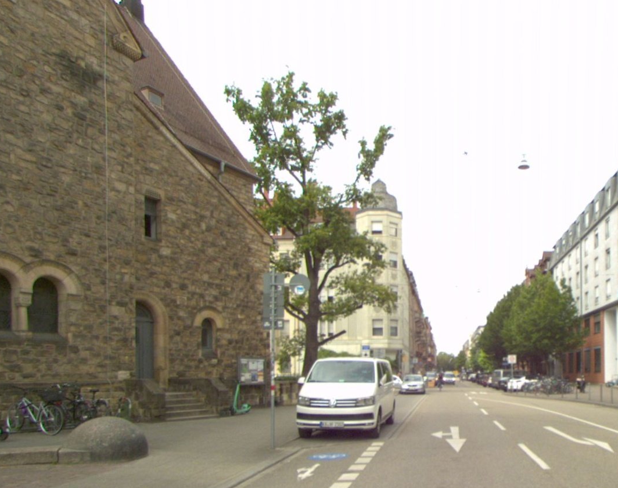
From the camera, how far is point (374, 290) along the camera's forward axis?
135 ft

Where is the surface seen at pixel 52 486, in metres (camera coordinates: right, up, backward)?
(-3.68, -3.59, -8.31)

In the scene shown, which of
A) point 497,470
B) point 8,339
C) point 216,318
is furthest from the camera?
point 216,318

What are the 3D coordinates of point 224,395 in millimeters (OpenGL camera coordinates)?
(-2536, -4684, -16972)

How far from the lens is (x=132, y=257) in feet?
56.1

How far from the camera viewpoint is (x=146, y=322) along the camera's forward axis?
1863 cm

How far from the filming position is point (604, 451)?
9.28m

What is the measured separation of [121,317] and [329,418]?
25.2 ft

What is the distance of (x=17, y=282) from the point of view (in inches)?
582

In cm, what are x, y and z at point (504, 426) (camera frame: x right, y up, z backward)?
(582, -532, -1446)

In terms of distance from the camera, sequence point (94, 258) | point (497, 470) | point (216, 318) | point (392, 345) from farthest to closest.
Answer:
point (392, 345)
point (216, 318)
point (94, 258)
point (497, 470)

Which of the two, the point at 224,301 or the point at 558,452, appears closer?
the point at 558,452

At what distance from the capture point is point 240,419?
17.3 m

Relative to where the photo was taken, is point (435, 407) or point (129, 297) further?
point (435, 407)

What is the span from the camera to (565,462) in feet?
26.8

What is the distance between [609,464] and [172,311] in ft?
48.4

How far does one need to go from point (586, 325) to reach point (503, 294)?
22.5m

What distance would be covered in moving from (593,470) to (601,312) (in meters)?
43.3

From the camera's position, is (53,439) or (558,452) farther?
(53,439)

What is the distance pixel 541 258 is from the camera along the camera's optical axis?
75.7 meters

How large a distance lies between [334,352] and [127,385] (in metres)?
41.2

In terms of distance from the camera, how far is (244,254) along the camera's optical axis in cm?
2198

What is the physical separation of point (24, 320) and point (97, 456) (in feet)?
21.4
